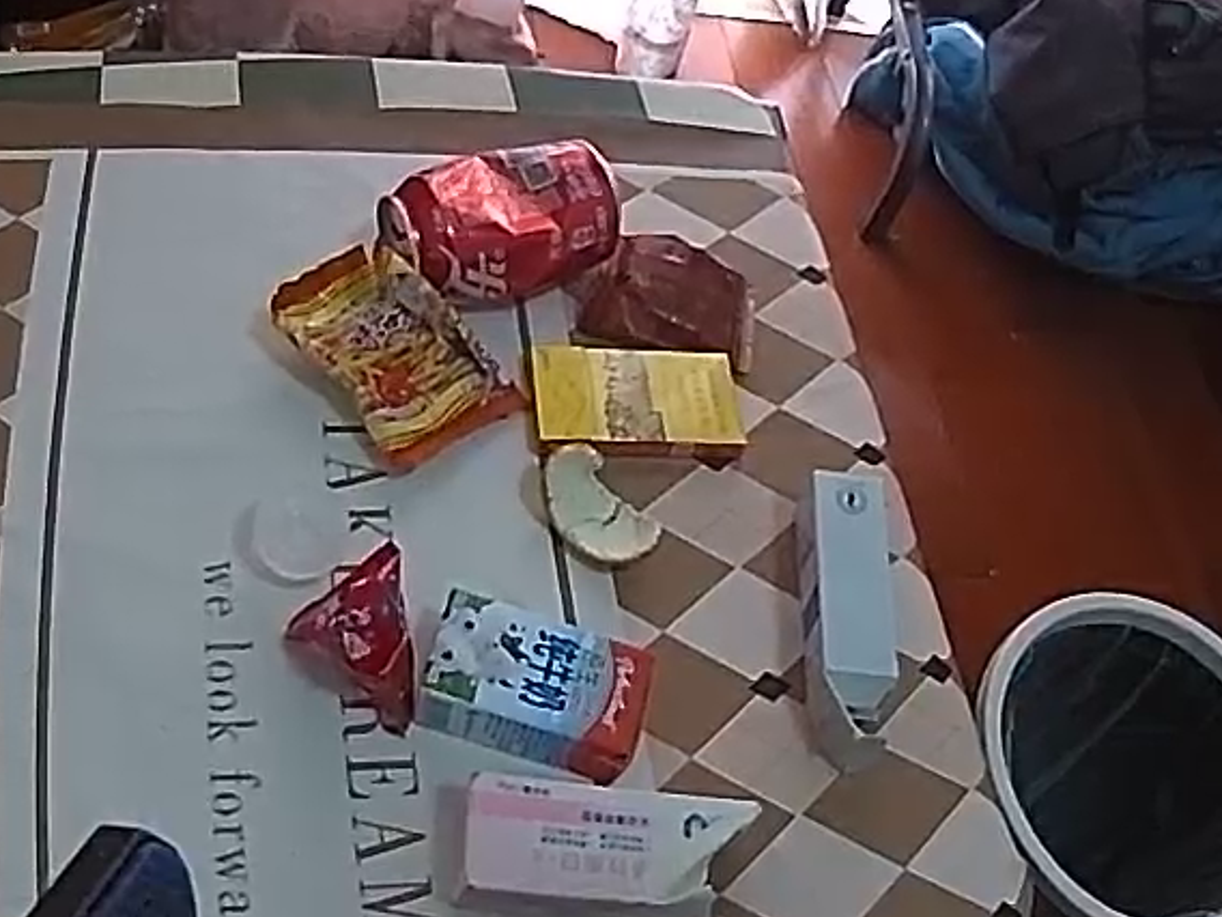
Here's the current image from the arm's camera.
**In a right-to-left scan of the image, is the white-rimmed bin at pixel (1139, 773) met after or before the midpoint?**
before

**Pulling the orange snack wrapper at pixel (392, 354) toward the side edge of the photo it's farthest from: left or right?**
right

